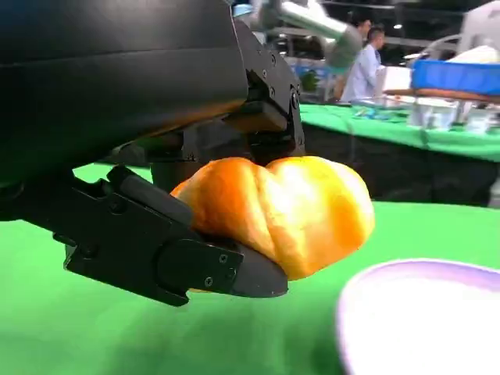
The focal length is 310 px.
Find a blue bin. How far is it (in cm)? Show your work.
Pixel: (478, 78)
Edges: (455, 90), (457, 63)
Size in pixels = √((457 - 455)² + (90 - 63)²) = 27 px
Actual size ≈ 7.1 cm
Depth = focal length · actual size / size in pixels = 310 · 7.1 / 27 = 81.5 cm
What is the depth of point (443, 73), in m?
0.832
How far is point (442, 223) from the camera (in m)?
0.402
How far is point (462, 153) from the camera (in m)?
0.755
